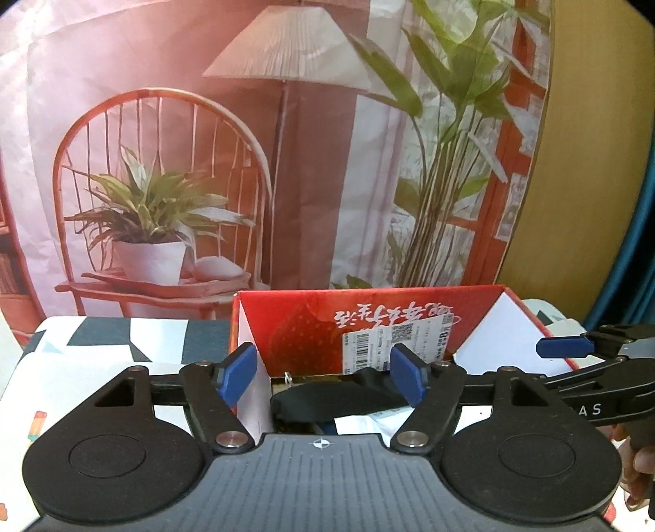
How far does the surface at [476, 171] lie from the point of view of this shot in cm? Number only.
48.0

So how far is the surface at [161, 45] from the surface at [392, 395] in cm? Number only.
53.4

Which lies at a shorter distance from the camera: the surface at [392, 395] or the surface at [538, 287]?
surface at [392, 395]

